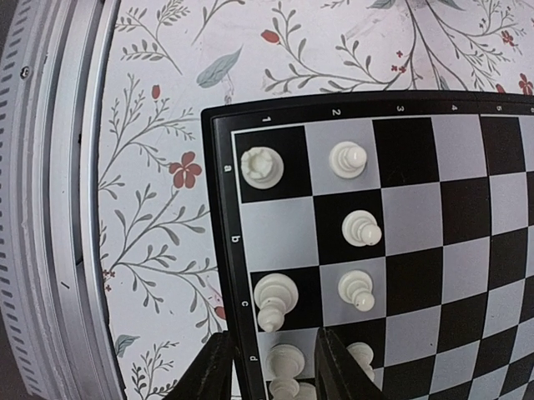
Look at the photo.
Camera distance of the white pawn at <362, 231>? Measure in inches. No need to be exact. Just the number.
5
Along the approach direction, how far must the gripper still advance to reach the board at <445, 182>? Measure in inches. No need to be exact. Just the number.
2
Where does the white pawn at <362, 231> lie vertically with respect to the gripper's line of approach, according to the wrist camera? Measure in inches. No need to be exact.
up by 1
What planar move lines the claw up with the board, no forward motion? Measure in inches. No need to be exact.
right by 3, then up by 2
